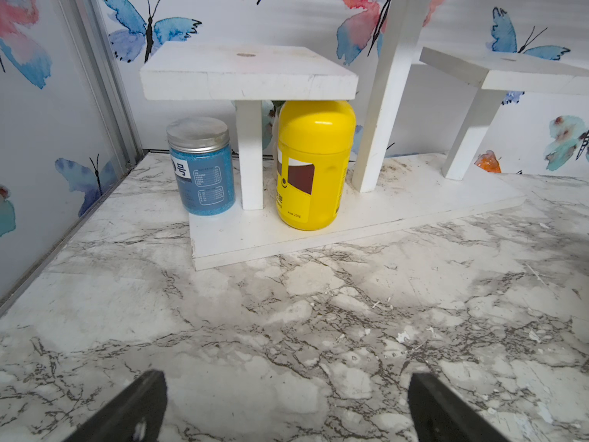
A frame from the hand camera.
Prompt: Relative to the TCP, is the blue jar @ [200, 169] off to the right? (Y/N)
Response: N

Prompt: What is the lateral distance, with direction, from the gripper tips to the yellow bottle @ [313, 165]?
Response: 2.4 cm to the right

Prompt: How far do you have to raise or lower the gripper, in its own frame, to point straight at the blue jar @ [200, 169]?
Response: 2.6 cm up

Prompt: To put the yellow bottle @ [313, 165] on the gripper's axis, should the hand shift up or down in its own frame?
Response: Up

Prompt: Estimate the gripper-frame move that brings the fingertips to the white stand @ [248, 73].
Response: 2.5 cm to the left / 10.1 cm up / 13.9 cm forward

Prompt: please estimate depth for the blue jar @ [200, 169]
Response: Roughly 26.1 cm

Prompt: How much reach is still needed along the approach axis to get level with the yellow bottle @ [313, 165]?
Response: Roughly 17.4 cm

